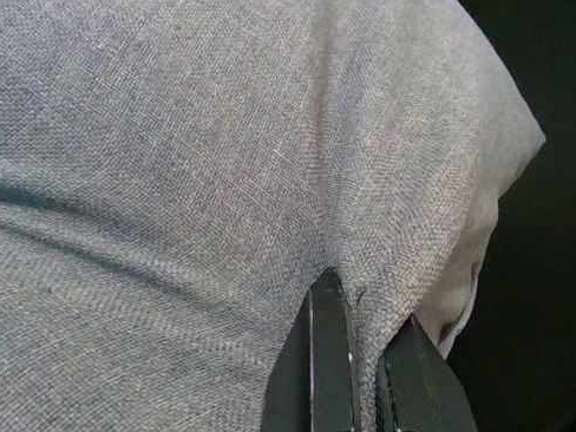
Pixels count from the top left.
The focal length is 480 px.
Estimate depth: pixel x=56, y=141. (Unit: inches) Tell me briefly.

Pixel x=56, y=141 is at a depth of 4.3 in.

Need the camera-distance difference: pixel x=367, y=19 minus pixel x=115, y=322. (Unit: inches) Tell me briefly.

In this image, pixel x=367, y=19 is behind pixel x=115, y=322 by roughly 1.5 in.

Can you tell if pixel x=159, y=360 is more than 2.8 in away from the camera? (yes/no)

yes

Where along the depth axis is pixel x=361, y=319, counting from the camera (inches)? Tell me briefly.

The depth of pixel x=361, y=319 is 3.3 in.

